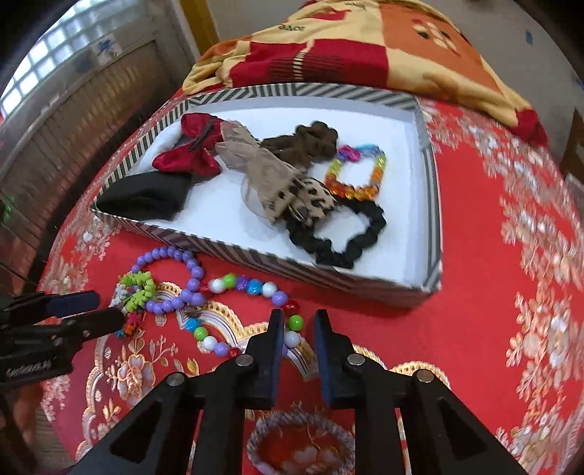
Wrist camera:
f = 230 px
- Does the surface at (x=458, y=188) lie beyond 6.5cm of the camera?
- yes
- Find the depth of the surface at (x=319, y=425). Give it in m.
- 0.102m
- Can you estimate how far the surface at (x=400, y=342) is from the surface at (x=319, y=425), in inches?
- 2.7in
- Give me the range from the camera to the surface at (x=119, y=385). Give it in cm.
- 12.3cm
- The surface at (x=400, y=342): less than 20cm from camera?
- yes
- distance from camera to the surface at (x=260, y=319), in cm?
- 13.6cm
